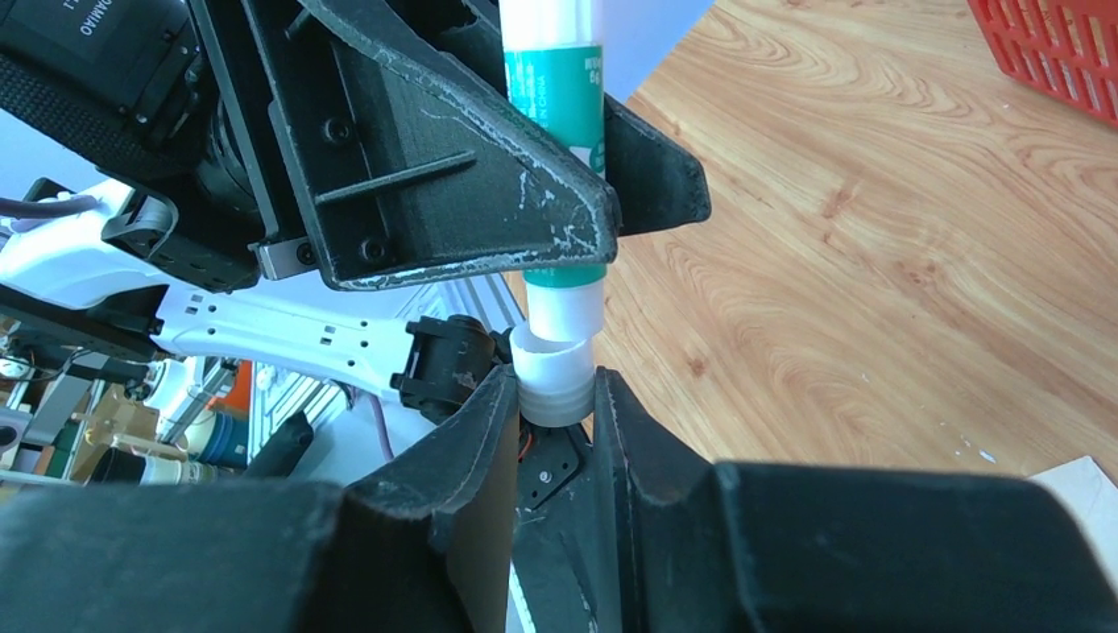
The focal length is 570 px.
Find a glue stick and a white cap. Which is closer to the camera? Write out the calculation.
Glue stick: at (549, 27), depth ≈ 10.1 cm
White cap: at (553, 365), depth ≈ 12.9 cm
Comparison: 10.1 < 12.9
Answer: glue stick
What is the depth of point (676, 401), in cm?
46.4
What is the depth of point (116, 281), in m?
0.34
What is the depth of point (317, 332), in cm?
45.4
